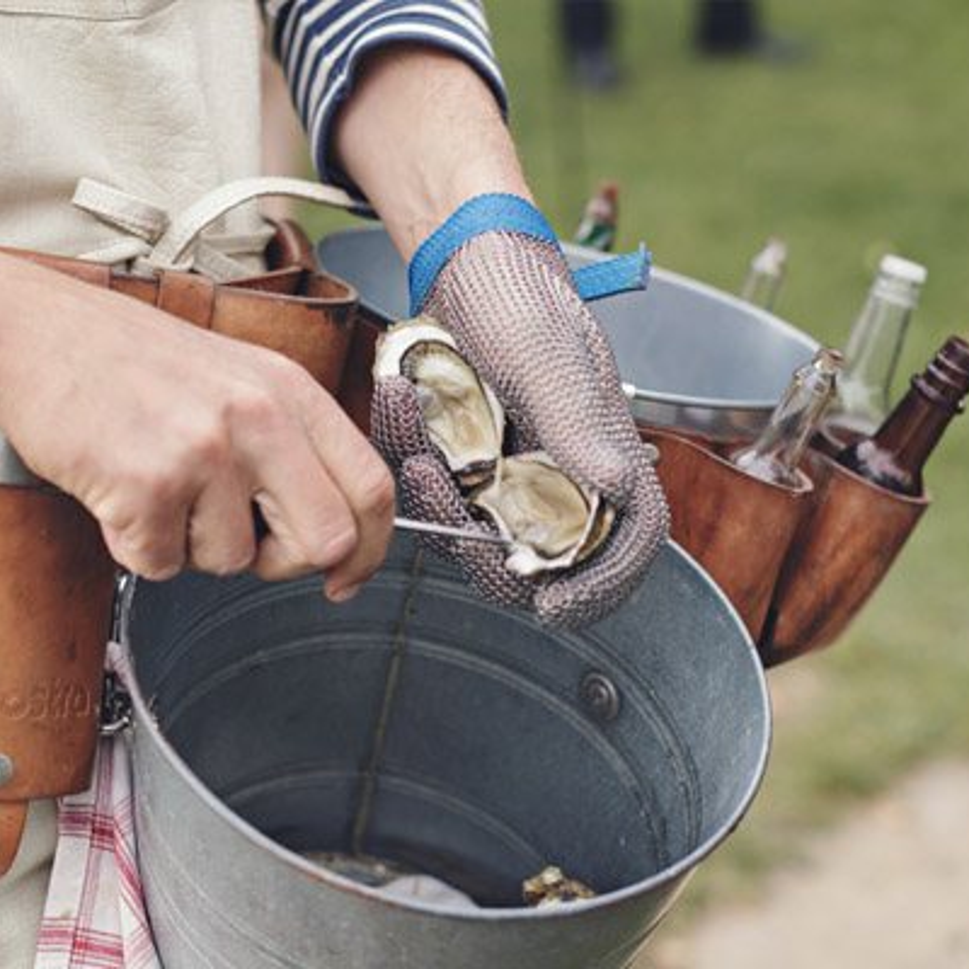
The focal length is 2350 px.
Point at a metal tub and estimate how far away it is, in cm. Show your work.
Location: (648, 340)
Opposite edges: (318, 248), (788, 379)
Span in the image = sqrt((788 - 318)^2 + (379 - 248)^2) = 488 px
True span ≈ 26.7 cm
Depth = focal length * true span / span in the image = 2350 * 26.7 / 488 = 128.6 cm
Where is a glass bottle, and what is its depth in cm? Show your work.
Location: (873, 354)
Opposite edges: (841, 449), (904, 260)
Span in the image = sqrt((904 - 841)^2 + (449 - 260)^2) = 199 px
True span ≈ 11.6 cm
Depth = focal length * true span / span in the image = 2350 * 11.6 / 199 = 137.0 cm
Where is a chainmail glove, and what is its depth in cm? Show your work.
Location: (539, 400)
Opposite edges: (471, 202), (587, 623)
Span in the image = sqrt((587 - 471)^2 + (623 - 202)^2) = 437 px
True span ≈ 19.5 cm
Depth = focal length * true span / span in the image = 2350 * 19.5 / 437 = 104.9 cm
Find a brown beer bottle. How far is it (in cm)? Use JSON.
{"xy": [916, 420], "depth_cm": 119.3}
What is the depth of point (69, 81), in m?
1.06
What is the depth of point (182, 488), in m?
0.91
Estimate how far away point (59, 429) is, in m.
0.92
